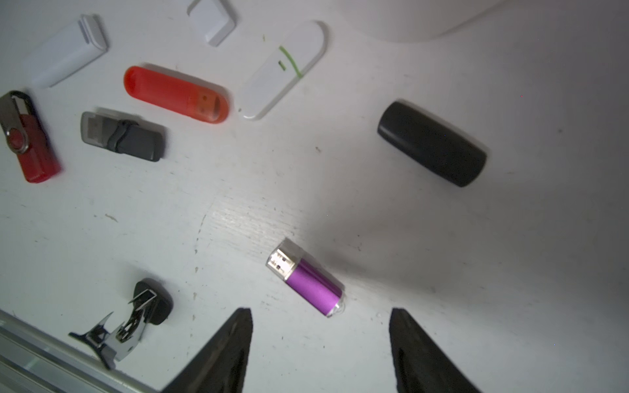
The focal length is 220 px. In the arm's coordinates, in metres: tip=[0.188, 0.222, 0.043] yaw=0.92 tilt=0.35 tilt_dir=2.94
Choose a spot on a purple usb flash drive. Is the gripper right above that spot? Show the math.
Purple usb flash drive: at (287, 262)
Going straight down, the gripper lands at: (324, 279)
Offset right in the image ≈ -0.023 m
Offset up in the image ≈ 0.007 m
Image right, in the arm's axes = (cos(yaw), sin(yaw)) = (cos(0.92), sin(0.92)) = (0.606, 0.796)
Image up, in the arm's axes = (-sin(yaw), cos(yaw)) = (-0.796, 0.606)
Move = offset right × image right + offset up × image up = -0.023 × (0.606, 0.796) + 0.007 × (-0.796, 0.606) = (-0.020, -0.014) m
New position = tip + move = (0.188, 0.222) + (-0.020, -0.014) = (0.168, 0.208) m
Distance to move = √((-0.020)² + (-0.014)²) = 0.024 m
Lined up (within 0.02 m)? 0.024 ≥ 0.02, so no
